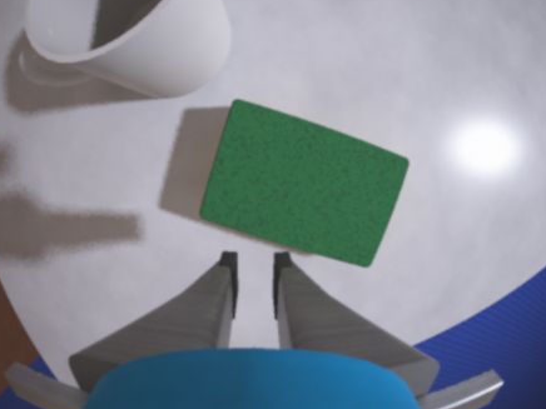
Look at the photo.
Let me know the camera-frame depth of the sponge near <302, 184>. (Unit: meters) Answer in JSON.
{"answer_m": 0.160}

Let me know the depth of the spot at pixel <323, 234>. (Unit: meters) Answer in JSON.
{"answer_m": 0.167}

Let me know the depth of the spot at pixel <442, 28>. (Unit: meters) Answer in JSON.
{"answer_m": 0.168}

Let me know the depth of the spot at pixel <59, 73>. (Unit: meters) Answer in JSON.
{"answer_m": 0.127}

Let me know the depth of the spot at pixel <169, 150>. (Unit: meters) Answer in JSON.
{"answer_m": 0.186}

